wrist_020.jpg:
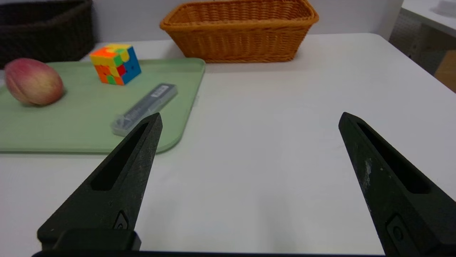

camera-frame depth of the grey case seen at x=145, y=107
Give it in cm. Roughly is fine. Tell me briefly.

Roughly 34 cm from the viewpoint.

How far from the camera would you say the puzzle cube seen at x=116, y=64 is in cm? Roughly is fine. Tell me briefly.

Estimated at 40 cm.

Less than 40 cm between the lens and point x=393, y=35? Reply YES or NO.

NO

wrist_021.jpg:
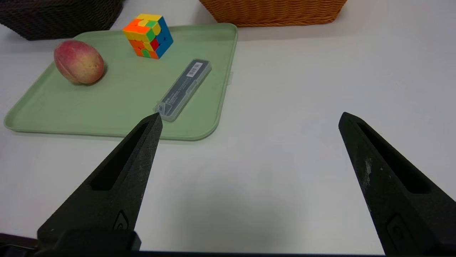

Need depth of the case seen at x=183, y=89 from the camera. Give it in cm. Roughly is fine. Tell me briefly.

I'd estimate 36 cm.

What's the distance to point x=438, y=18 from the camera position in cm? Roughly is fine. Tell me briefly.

Around 38 cm.

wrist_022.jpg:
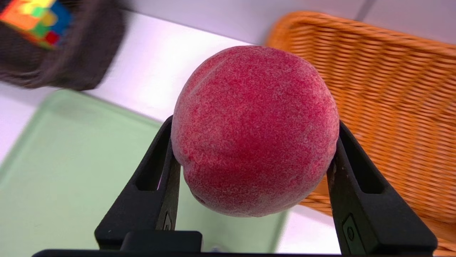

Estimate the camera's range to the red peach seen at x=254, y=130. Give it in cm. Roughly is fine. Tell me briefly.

Somewhere near 7 cm.

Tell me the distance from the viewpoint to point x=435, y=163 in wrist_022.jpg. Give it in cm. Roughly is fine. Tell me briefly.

Approximately 27 cm.

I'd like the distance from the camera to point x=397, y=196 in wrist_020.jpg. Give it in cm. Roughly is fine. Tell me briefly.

Looks like 7 cm.

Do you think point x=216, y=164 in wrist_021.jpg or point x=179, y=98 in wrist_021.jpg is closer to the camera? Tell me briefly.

Point x=216, y=164 in wrist_021.jpg, by the look of it.

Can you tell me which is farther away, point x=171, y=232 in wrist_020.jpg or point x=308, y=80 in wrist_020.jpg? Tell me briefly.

Point x=308, y=80 in wrist_020.jpg is more distant.

